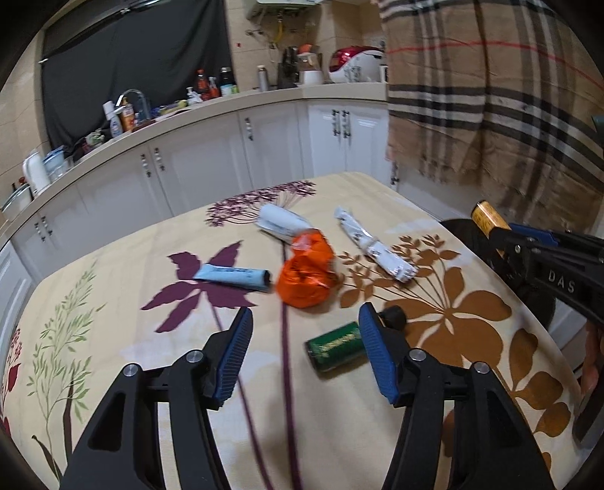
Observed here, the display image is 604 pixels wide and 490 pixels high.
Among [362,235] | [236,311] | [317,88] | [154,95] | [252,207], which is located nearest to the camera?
[236,311]

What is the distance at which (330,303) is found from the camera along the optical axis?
18.1cm

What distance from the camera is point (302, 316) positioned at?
175 mm

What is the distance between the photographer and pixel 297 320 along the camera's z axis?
173 mm

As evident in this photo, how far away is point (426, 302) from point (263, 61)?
171.8 centimetres

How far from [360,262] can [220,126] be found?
3.280ft

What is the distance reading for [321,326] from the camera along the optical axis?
0.166m

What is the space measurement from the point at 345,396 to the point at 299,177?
123.2 centimetres

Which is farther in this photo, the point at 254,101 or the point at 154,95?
the point at 154,95

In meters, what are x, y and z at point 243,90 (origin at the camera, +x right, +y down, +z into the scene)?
(-0.424, -1.111, 1.251)

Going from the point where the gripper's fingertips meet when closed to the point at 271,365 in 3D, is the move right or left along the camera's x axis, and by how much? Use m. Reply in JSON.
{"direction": "left", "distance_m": 0.023}

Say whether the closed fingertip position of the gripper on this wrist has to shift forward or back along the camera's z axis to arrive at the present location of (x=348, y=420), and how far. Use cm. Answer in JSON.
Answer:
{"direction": "back", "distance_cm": 2.0}

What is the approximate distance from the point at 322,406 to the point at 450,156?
55.3cm

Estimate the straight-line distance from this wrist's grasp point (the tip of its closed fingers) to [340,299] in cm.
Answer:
6.0

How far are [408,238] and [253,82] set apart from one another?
159.2 centimetres

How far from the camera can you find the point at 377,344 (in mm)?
86

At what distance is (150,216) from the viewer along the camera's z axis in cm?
94.9

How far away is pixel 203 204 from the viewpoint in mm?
1070

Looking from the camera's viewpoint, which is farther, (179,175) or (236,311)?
(179,175)

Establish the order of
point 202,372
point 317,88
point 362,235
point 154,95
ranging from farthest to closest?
1. point 154,95
2. point 317,88
3. point 362,235
4. point 202,372

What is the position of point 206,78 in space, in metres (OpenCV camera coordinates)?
(-0.669, -1.177, 1.125)

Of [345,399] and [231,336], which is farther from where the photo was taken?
[345,399]

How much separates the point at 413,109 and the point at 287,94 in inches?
27.77

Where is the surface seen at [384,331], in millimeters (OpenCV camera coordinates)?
(34, 34, 92)

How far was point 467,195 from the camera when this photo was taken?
0.487 m

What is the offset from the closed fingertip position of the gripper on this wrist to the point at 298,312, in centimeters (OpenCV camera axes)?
(-0.5, 1.2, 4.8)

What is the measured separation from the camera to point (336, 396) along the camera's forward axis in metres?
0.124
